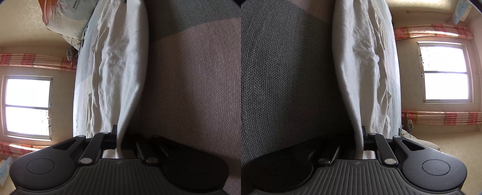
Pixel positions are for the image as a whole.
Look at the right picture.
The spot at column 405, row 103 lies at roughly 7.3 feet from the camera.
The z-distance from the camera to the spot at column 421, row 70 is 6.8 feet.
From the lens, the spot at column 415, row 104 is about 7.1 feet away.
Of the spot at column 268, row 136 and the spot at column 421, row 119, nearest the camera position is the spot at column 268, row 136.
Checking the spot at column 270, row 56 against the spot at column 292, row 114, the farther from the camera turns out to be the spot at column 292, row 114.
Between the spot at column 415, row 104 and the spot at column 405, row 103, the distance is 0.8 feet.
